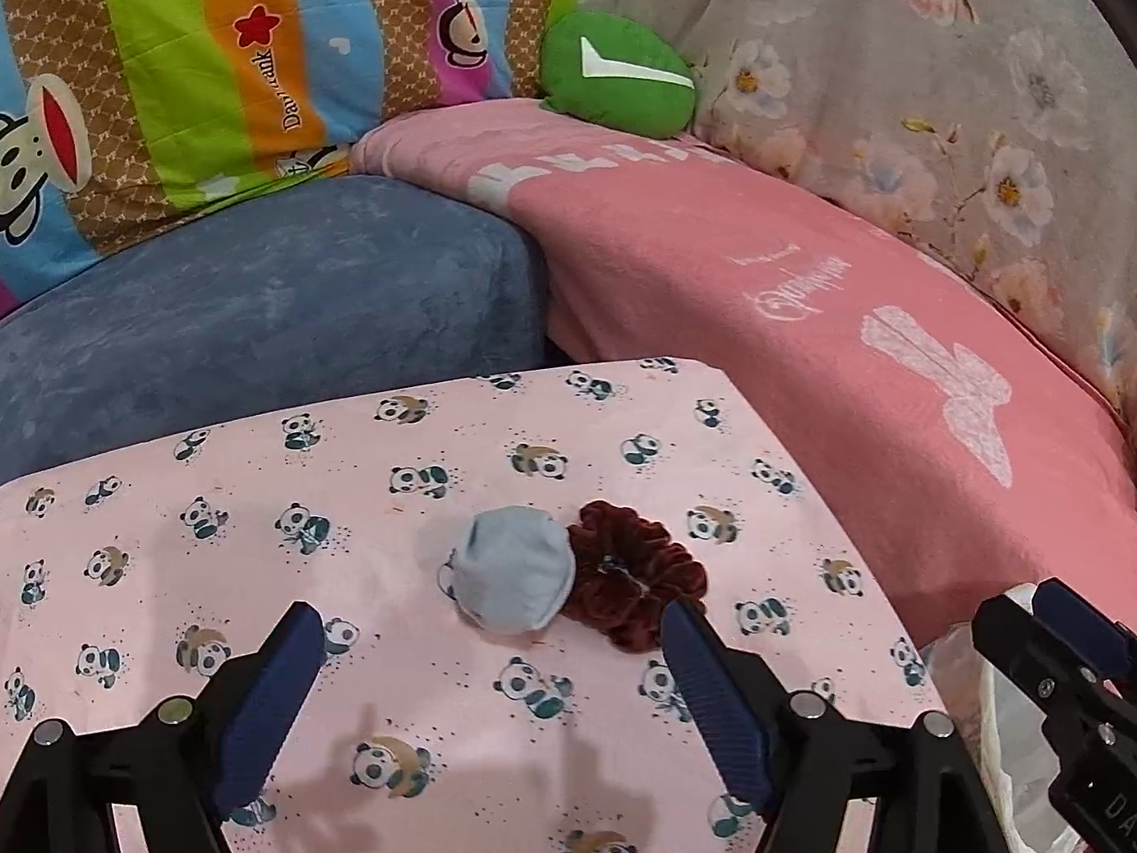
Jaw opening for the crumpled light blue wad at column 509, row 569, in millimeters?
About 53 millimeters.
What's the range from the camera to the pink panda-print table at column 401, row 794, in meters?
About 0.186 meters.
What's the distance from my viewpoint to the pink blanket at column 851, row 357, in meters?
About 0.358 meters.
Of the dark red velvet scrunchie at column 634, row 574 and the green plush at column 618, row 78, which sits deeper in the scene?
The green plush.
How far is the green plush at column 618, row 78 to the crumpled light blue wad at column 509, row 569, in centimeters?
About 105.6 centimeters.
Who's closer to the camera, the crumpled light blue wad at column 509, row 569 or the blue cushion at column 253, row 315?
The crumpled light blue wad.
